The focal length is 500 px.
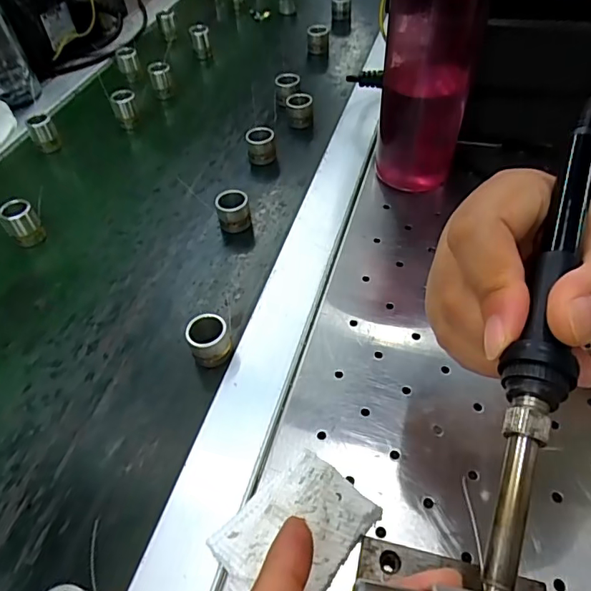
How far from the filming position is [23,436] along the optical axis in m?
0.283

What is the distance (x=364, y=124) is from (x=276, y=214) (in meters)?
0.146

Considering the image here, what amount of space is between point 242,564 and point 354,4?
121.7cm

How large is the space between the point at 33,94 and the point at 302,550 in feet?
1.924

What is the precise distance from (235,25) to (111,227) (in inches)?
20.99

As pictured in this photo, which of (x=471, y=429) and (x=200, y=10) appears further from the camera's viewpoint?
(x=200, y=10)

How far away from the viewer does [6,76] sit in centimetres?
53.9

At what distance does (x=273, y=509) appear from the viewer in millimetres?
238

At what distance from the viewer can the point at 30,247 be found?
394 mm

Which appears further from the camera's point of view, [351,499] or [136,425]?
[136,425]

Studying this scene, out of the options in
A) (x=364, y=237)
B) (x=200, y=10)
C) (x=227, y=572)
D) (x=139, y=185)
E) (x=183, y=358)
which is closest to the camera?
(x=227, y=572)

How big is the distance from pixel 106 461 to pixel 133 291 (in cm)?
12.2

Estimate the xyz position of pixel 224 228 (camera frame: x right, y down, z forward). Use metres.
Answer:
(-0.055, -0.051, 0.384)

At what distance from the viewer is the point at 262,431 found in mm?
269

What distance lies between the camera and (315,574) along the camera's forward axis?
21.6 centimetres

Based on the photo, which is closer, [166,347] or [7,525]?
[7,525]

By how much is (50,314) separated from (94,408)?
8.8cm

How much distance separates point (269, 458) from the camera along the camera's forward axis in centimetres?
26.2

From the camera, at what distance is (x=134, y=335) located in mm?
326

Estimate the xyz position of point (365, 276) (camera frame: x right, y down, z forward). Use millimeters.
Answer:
(47, -13, 337)

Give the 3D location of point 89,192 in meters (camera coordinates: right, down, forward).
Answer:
(-0.185, -0.093, 0.451)

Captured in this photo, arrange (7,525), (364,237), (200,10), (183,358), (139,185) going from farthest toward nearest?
(200,10) → (139,185) → (364,237) → (183,358) → (7,525)

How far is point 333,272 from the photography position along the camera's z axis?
0.341 m
